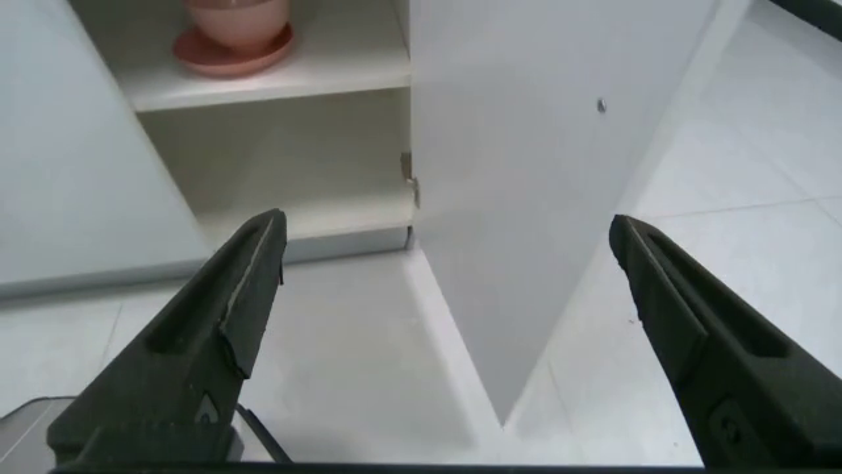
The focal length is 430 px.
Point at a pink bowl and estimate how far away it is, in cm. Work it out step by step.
Pixel: (241, 24)
Endpoints: (199, 26), (283, 26)
Size in the image = 283 − 199 = 84 px
True size ≈ 11.1 cm
Distance from the camera = focal length × true size / size in the image = 430 × 11.1 / 84 = 56.8 cm
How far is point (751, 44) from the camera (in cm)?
148.7
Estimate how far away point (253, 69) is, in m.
0.584
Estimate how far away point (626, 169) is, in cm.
26.3
